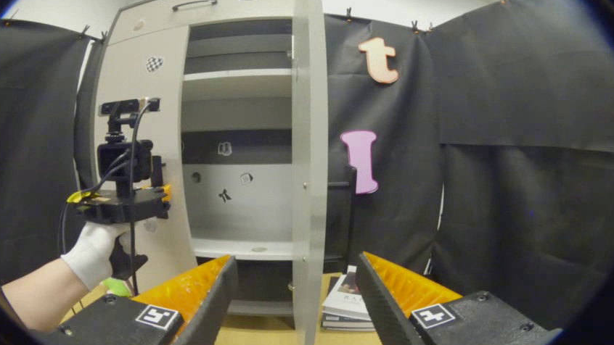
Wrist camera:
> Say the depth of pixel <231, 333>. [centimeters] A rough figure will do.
56
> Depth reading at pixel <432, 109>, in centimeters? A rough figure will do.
102
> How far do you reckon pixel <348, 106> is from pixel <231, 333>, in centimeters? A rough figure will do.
111
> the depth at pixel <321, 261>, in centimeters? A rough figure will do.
23
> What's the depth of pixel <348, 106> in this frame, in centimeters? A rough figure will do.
98
